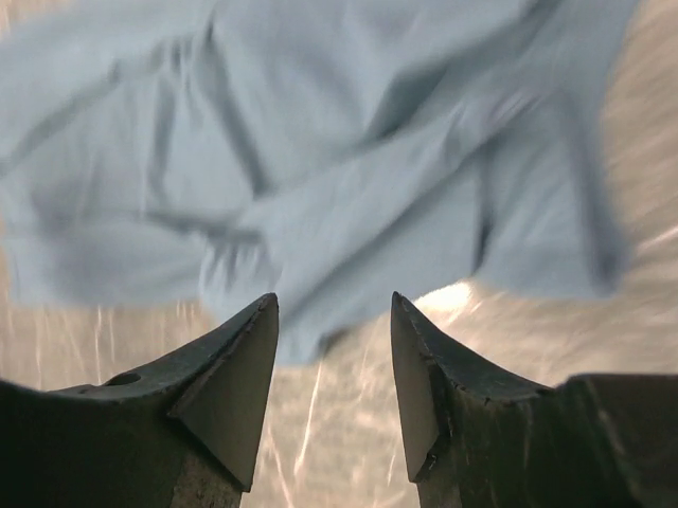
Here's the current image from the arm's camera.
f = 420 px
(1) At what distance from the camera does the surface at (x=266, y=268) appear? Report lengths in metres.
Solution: 0.331 m.
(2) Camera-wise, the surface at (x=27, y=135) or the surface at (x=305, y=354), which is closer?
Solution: The surface at (x=305, y=354).
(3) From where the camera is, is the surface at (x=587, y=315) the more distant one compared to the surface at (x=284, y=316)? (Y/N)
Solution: N.
